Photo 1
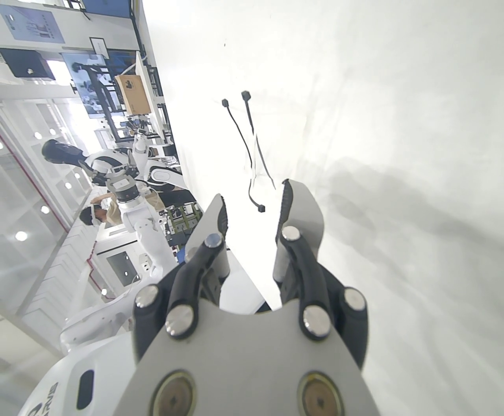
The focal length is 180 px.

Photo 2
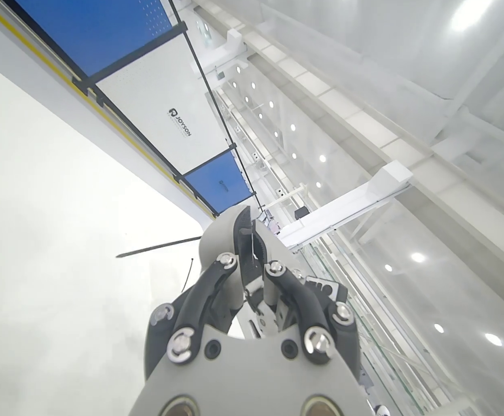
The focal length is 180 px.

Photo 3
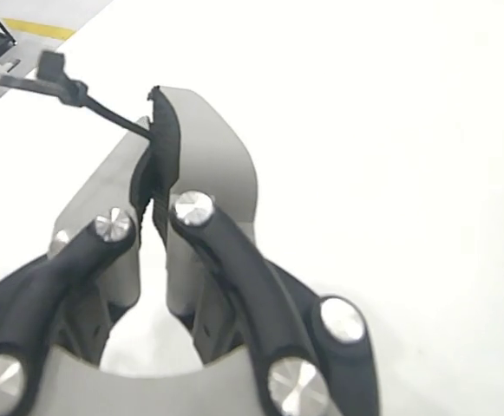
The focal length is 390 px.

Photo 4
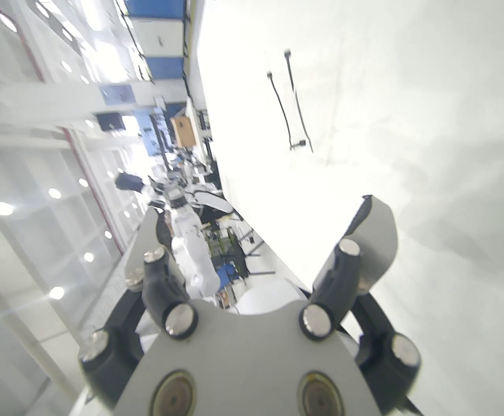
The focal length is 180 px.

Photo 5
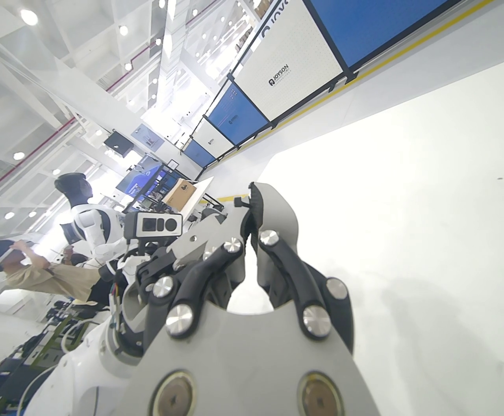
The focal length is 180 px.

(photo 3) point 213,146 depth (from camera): 98 mm
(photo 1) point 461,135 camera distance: 66 mm
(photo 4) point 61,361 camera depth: 2594 mm
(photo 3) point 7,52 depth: 2002 mm
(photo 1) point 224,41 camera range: 177 mm
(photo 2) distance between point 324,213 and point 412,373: 4284 mm
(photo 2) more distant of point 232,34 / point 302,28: point 232,34
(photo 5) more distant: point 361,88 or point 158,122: point 158,122
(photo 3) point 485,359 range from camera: 218 mm
